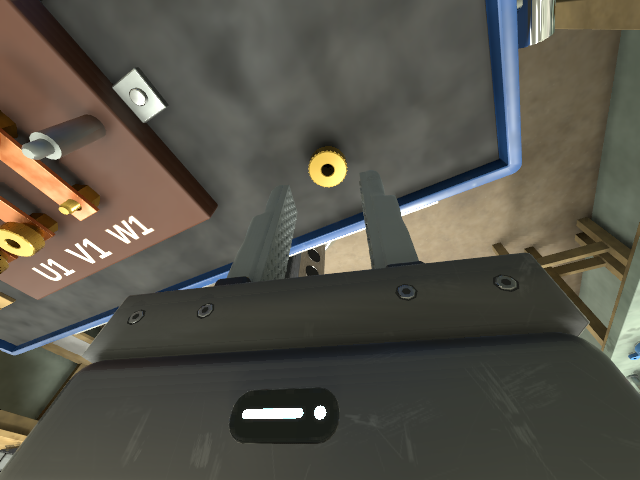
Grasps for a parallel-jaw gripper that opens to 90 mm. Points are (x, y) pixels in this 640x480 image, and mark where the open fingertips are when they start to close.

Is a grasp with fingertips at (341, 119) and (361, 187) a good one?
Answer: No

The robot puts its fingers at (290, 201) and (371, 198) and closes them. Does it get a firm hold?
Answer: No

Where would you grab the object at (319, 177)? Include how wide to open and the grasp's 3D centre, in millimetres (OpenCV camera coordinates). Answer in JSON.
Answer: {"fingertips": [[295, 160], [361, 163]], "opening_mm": 47, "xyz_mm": [6, -56, 184]}

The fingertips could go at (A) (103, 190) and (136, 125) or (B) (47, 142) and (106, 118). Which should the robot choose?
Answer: B

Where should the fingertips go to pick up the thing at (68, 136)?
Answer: [[25, 126], [128, 143]]

